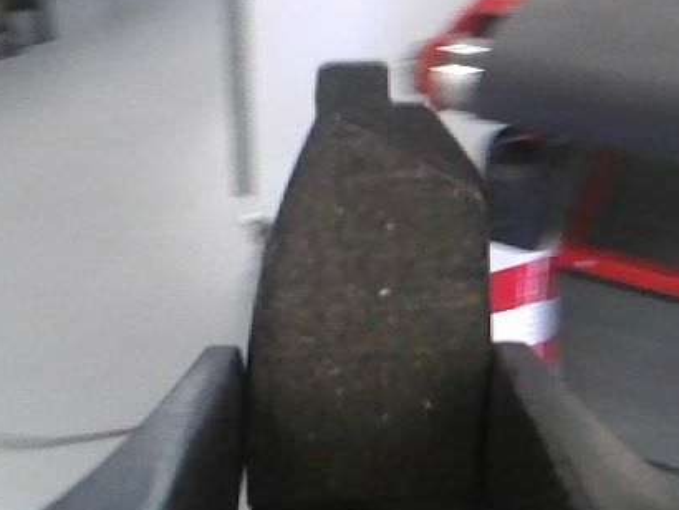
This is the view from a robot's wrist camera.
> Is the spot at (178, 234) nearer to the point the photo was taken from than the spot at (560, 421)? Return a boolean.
false
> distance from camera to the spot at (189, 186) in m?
2.197 metres
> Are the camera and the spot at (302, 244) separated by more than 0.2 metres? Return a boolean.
false
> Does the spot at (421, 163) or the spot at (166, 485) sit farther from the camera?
the spot at (421, 163)
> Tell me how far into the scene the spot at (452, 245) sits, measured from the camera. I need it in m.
0.113 metres
